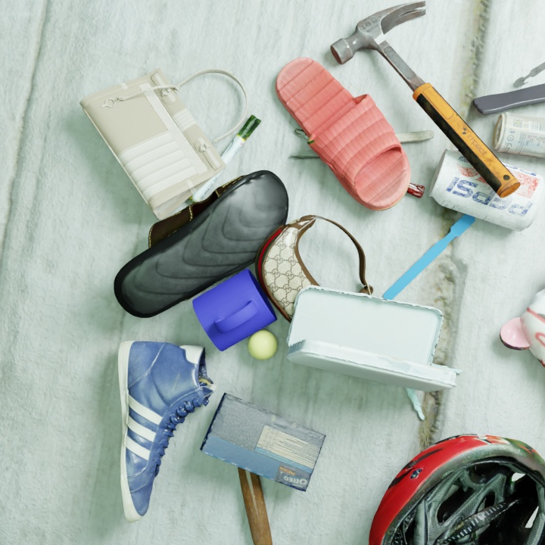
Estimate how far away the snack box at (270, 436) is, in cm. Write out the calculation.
Opposite edges: (211, 421), (315, 465)
True span across the view: about 14.9 cm
Span in the image = sqrt((315 - 211)^2 + (465 - 421)^2) = 113 px
Focal length: about 690 px
Depth = focal length * true span / span in the image = 690 * 14.9 / 113 = 91.0 cm
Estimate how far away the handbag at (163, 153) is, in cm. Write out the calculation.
Opposite edges: (119, 164), (241, 83)
True span across the view: about 19.9 cm
Span in the image = sqrt((241 - 119)^2 + (164 - 83)^2) = 146 px
Depth = focal length * true span / span in the image = 690 * 19.9 / 146 = 94.0 cm
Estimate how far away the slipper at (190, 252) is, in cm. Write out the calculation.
Opposite edges: (114, 293), (288, 196)
True span across the view: about 26.5 cm
Span in the image = sqrt((288 - 114)^2 + (293 - 196)^2) = 199 px
Depth = focal length * true span / span in the image = 690 * 26.5 / 199 = 91.9 cm
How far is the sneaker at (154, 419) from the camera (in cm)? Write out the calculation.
Opposite edges: (132, 341), (136, 520)
True span across the view: about 23.7 cm
Span in the image = sqrt((136 - 132)^2 + (520 - 341)^2) = 179 px
Depth = focal length * true span / span in the image = 690 * 23.7 / 179 = 91.4 cm
